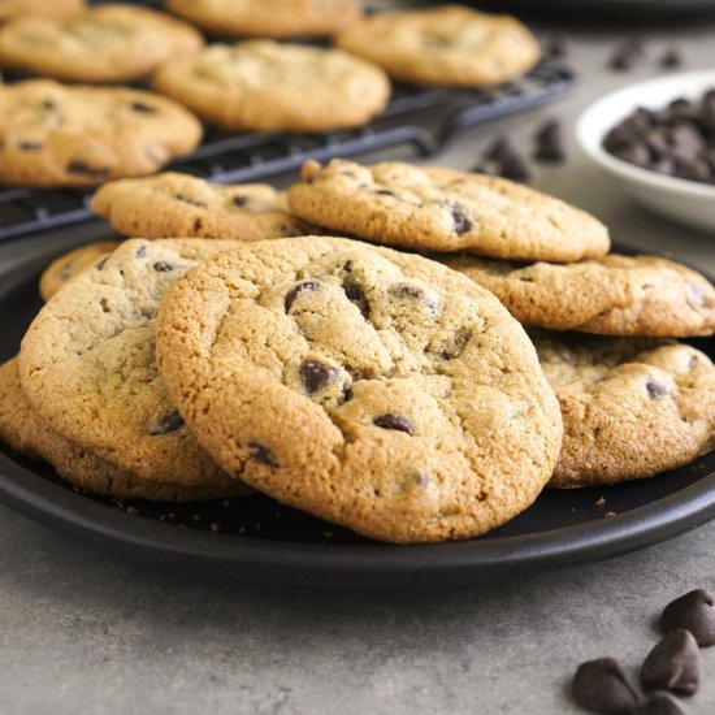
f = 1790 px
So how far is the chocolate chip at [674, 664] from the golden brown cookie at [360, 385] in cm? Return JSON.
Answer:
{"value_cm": 7.4}
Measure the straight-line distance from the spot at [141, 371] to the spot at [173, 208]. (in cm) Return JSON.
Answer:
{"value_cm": 6.2}
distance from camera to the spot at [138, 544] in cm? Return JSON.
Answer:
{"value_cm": 31.2}
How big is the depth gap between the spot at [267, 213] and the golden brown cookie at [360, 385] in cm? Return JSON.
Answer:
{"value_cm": 7.0}
